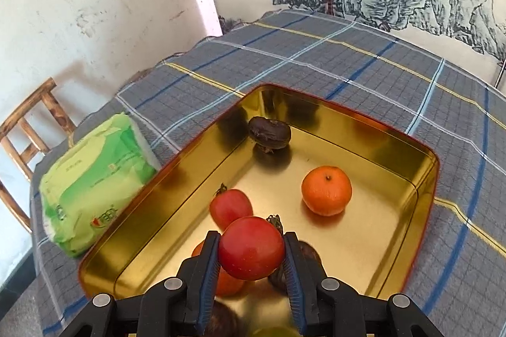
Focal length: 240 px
Vertical direction of the orange at pixel (326, 188) from the red tomato-like fruit at pixel (252, 244) in the frame: up
The cloth at pixel (352, 64) reaches the red tomato-like fruit at pixel (252, 244) after moving, by the camera's directions, 0.153 m to the left, 0.197 m down and 0.209 m back.
Camera depth of the red tomato-like fruit at pixel (252, 244) relative to the orange at pixel (326, 188): closer.
In image terms, the vertical direction the red tomato at pixel (228, 285) must move to reach the orange at pixel (326, 188) is up.
Carrying the cloth at pixel (352, 64) to the red tomato at pixel (228, 285) means a horizontal move to the left in the frame.
The horizontal direction the red tomato at pixel (228, 285) must move in the image to reach the orange at pixel (326, 188) is right.
the red tomato at pixel (228, 285) is the destination; in depth from the camera, the cloth at pixel (352, 64) goes closer
